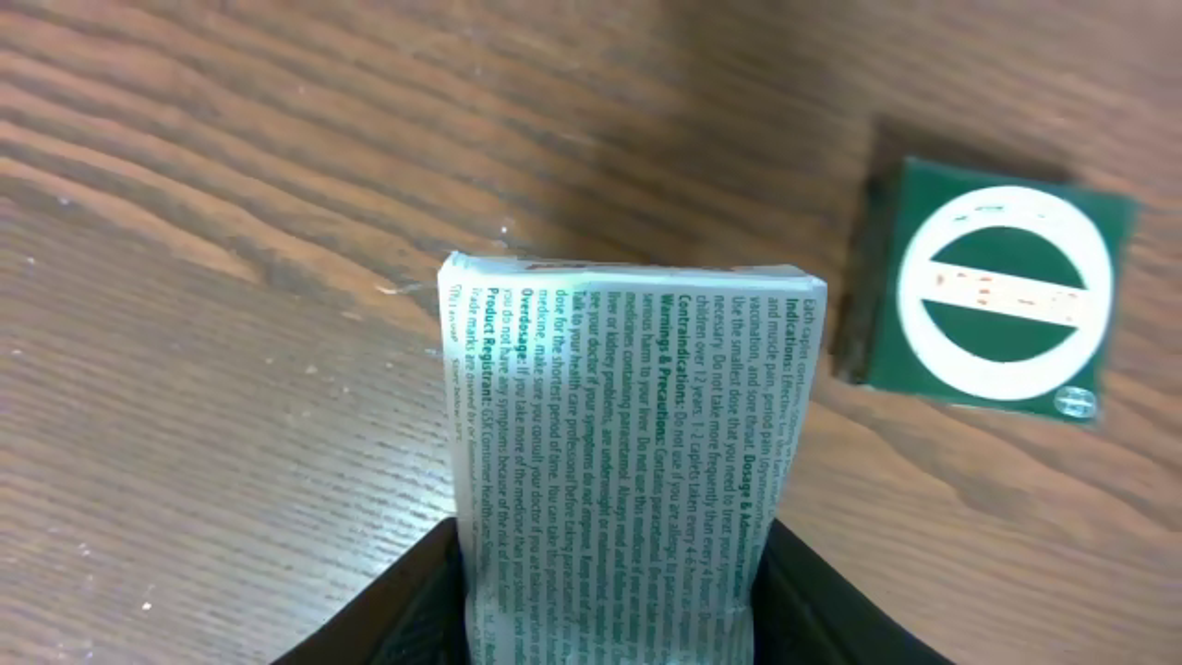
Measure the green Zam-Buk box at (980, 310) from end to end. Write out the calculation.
Actual size ≈ 6.1 cm
Endpoints: (964, 404), (1005, 177)
Size in pixels = √((1005 - 964)² + (404 - 177)²) = 231 px
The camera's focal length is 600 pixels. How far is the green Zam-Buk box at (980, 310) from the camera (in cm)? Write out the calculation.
Distance from the camera = focal length × actual size / size in pixels = 600 × 6.1 / 231 = 15.8 cm
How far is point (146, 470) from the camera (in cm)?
17.6
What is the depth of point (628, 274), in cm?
6.8
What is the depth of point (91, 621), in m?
0.176
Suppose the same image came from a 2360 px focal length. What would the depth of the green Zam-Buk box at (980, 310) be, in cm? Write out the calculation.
Distance from the camera = focal length × actual size / size in pixels = 2360 × 6.1 / 231 = 62.3 cm
